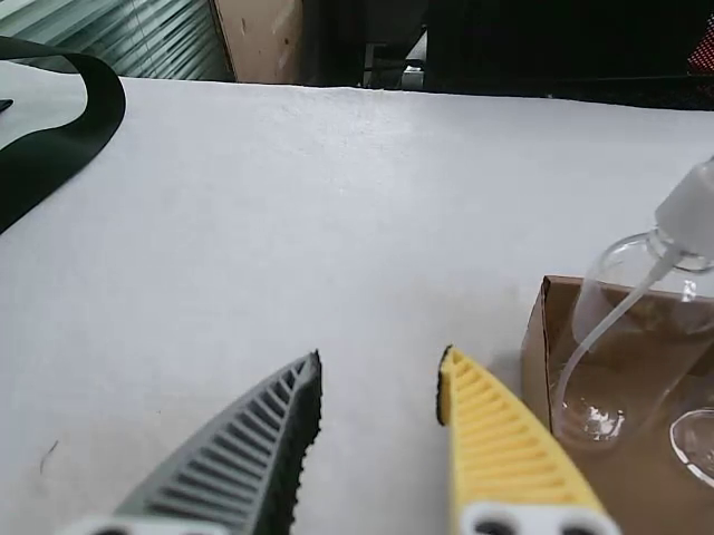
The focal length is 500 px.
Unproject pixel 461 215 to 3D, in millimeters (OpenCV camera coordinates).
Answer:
(72, -37, 350)

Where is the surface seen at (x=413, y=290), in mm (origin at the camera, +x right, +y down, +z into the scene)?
(34, 13, 303)

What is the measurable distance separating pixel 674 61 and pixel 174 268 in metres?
0.539

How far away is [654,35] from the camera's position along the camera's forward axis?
20.29 inches

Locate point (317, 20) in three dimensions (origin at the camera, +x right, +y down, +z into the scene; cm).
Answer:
(-11.5, -71.7, 146.1)

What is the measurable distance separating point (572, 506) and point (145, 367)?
9.46 inches

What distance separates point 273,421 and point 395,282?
0.694 feet

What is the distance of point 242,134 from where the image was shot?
0.429 metres

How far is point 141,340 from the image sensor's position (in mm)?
282

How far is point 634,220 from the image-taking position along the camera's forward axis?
1.120 feet

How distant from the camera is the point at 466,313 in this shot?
29.0cm

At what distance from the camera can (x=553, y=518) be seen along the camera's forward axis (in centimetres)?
7.8

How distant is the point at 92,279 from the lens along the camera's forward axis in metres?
0.315

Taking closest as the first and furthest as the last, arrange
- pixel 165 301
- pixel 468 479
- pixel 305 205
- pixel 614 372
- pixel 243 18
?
pixel 468 479, pixel 614 372, pixel 165 301, pixel 305 205, pixel 243 18

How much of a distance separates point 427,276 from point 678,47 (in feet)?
1.385

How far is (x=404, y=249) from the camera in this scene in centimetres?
32.8

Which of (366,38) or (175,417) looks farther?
(366,38)

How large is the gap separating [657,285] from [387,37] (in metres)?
1.651

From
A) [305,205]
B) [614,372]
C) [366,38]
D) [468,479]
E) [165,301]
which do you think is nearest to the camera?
[468,479]

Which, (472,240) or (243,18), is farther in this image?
(243,18)

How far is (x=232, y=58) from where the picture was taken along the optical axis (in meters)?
0.994

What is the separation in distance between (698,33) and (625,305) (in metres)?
0.489
